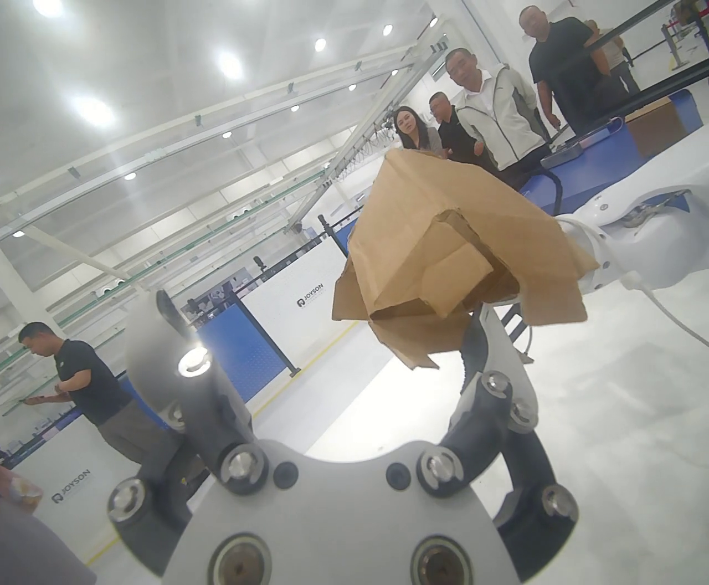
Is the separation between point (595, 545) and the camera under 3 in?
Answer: No.
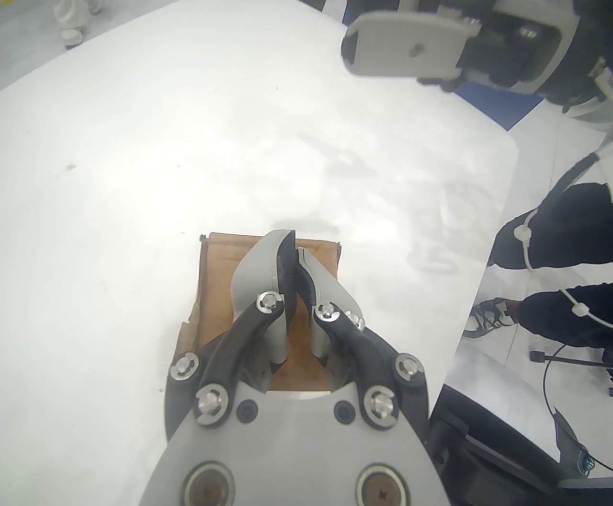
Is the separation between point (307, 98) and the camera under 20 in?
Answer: Yes.
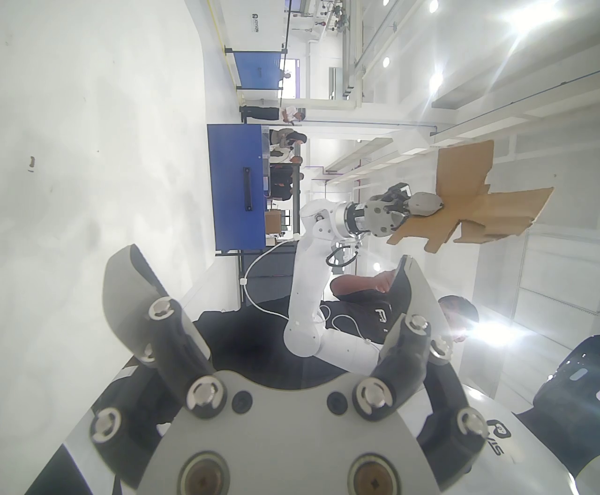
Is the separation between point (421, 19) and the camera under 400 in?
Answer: Yes.
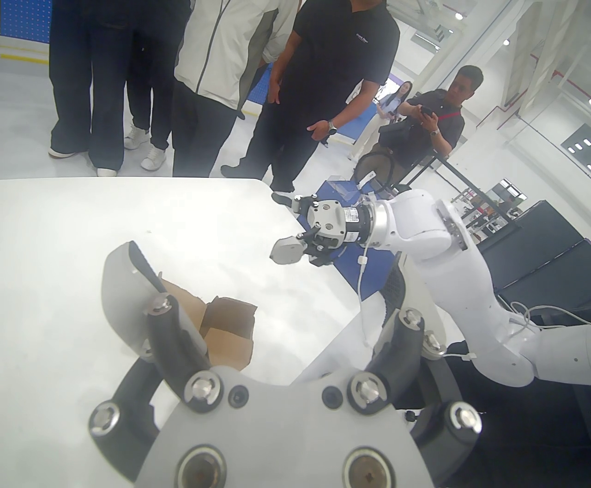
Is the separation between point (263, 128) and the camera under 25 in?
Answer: No.
